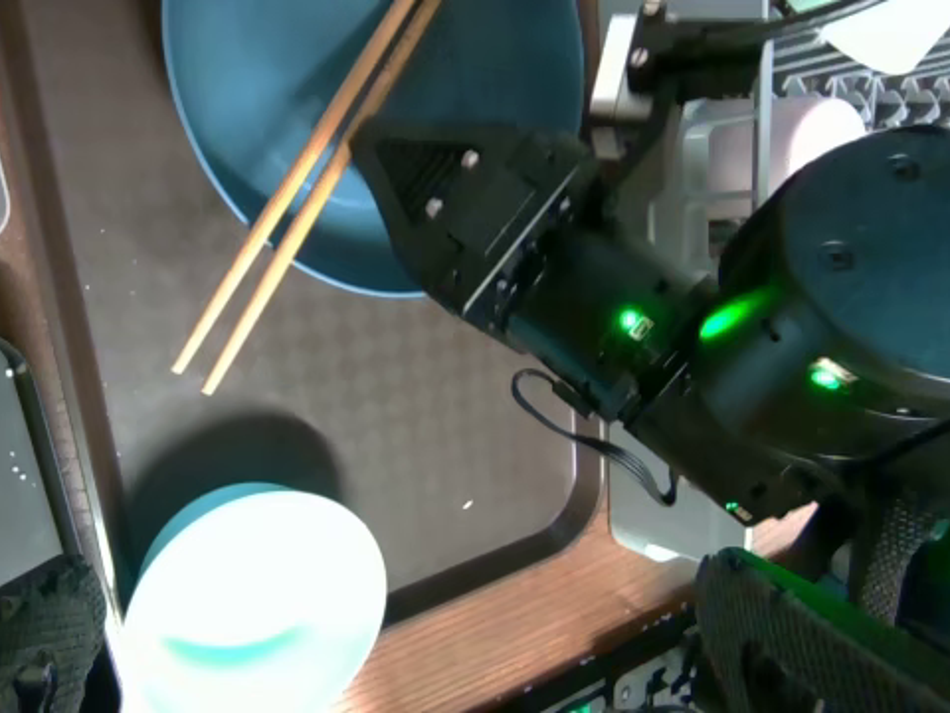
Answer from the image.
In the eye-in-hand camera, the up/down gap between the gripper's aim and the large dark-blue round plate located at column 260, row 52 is 6.9 cm up.
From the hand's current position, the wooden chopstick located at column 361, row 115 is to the left.
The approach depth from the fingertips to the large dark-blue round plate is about 25.2 cm.
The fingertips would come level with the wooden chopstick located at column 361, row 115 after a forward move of 21.0 cm.
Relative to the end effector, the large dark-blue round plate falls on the left.
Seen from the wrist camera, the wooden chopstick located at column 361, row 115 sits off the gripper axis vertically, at 4.5 cm up.
